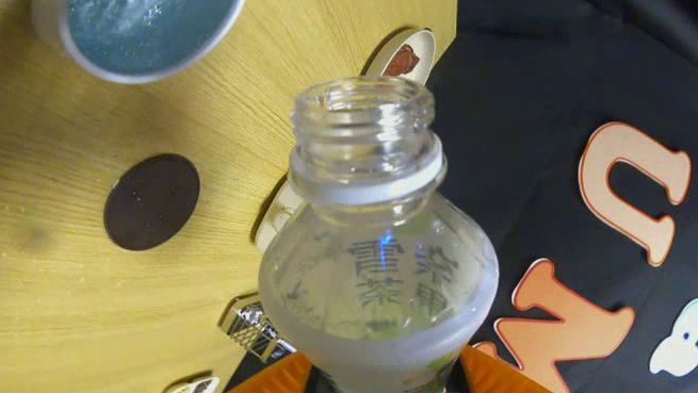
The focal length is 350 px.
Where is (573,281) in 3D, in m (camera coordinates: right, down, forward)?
(0.428, 0.191, 0.555)

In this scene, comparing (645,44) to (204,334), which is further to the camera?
(645,44)

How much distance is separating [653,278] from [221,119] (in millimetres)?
832

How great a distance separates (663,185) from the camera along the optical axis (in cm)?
54.9

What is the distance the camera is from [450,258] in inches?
3.14

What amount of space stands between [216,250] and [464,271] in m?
0.395

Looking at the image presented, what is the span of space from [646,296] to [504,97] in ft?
1.950

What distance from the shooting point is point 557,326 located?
0.540 meters

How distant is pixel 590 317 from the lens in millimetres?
528

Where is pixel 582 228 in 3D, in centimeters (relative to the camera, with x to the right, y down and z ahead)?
(45.6, 7.2, 57.6)

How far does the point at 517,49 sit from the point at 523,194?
16.17 inches

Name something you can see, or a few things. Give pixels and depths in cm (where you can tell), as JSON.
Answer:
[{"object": "wooden table", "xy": [19, 273]}, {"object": "dark round coaster", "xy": [151, 200], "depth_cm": 26.5}]

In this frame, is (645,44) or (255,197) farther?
(645,44)

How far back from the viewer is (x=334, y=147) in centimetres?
6.9

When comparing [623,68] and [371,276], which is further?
[623,68]

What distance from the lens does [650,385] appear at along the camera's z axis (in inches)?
17.55

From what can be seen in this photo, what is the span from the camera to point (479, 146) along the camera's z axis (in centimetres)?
66.2

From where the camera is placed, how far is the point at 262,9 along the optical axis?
0.233 m
